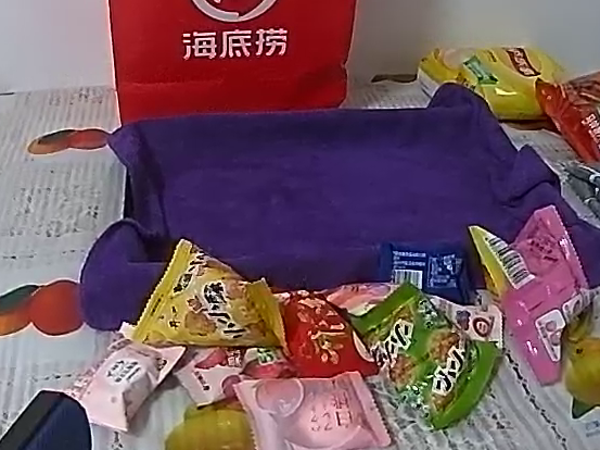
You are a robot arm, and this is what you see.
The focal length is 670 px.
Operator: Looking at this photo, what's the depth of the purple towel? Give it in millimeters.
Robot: 532 mm.
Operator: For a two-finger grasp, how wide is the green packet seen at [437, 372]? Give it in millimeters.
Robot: 54 mm.
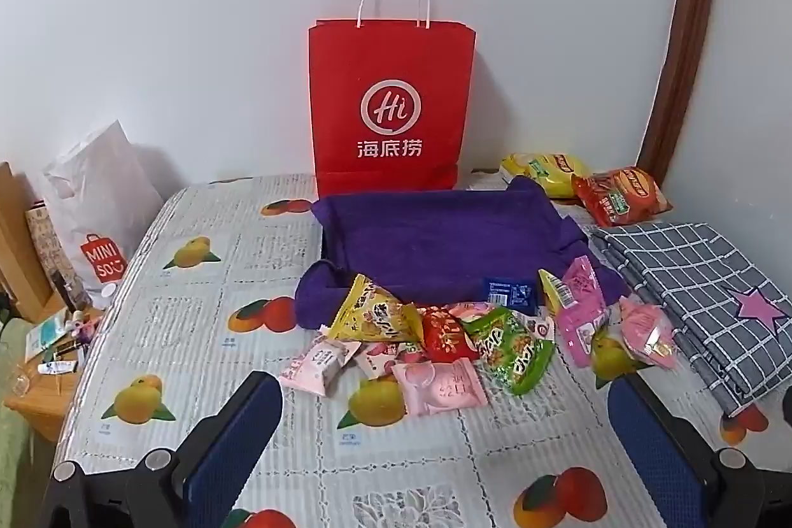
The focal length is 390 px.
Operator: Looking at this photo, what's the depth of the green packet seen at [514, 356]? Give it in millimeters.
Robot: 352 mm.
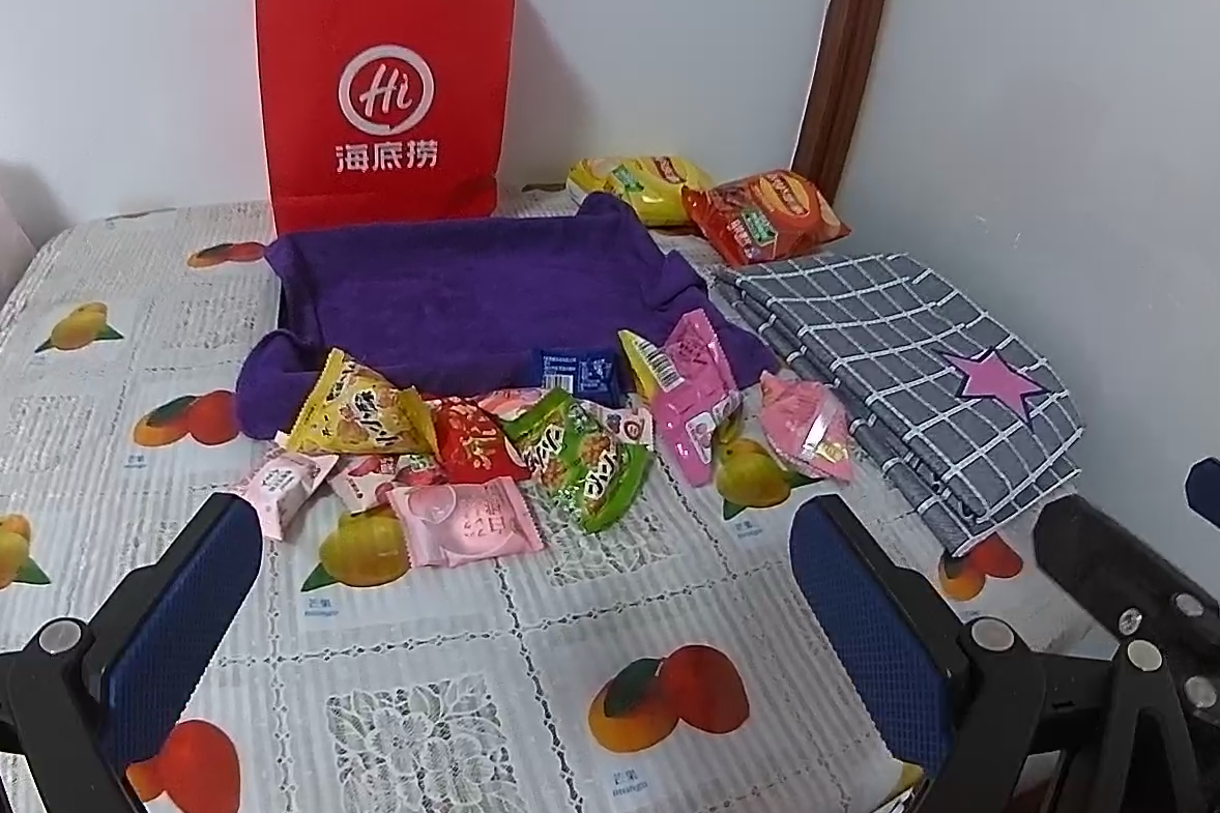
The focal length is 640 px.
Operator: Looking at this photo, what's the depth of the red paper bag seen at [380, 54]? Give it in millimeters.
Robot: 505 mm.
